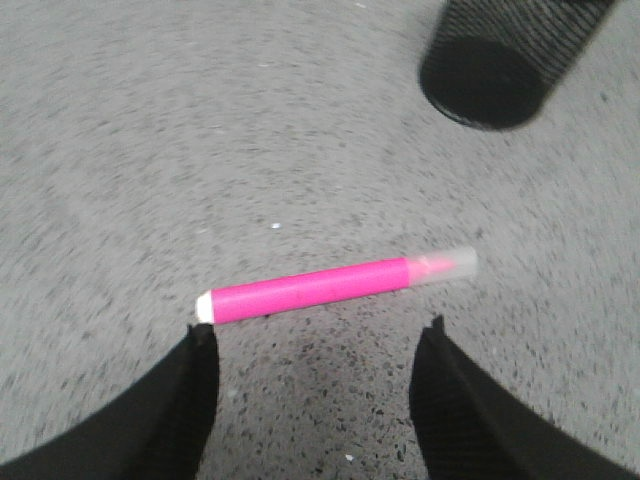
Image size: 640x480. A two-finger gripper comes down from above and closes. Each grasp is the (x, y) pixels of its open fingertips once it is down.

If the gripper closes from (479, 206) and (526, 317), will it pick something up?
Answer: No

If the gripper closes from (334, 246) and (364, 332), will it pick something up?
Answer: Yes

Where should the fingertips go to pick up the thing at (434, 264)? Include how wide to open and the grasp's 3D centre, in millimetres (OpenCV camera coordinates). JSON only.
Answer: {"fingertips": [[334, 254], [353, 325]], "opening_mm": 37, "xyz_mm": [11, 32, 234]}

